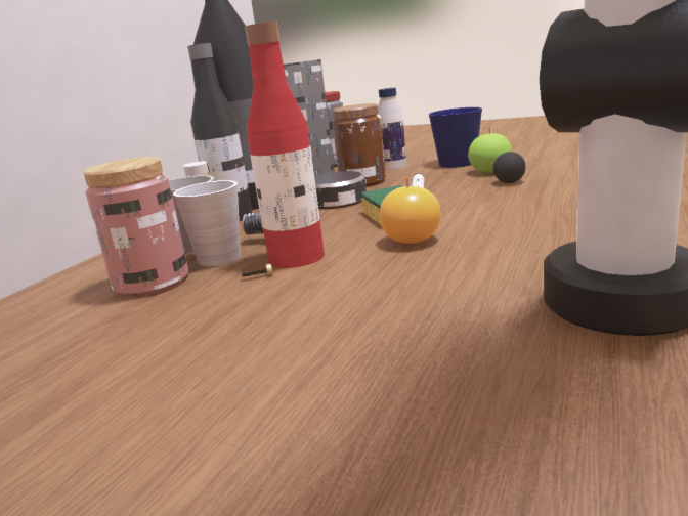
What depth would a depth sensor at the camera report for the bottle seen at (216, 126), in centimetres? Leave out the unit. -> 70.6
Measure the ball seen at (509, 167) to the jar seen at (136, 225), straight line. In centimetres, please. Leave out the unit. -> 48.7
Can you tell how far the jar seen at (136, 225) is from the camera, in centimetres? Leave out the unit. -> 50.4
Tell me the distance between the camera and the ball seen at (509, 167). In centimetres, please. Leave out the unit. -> 74.8
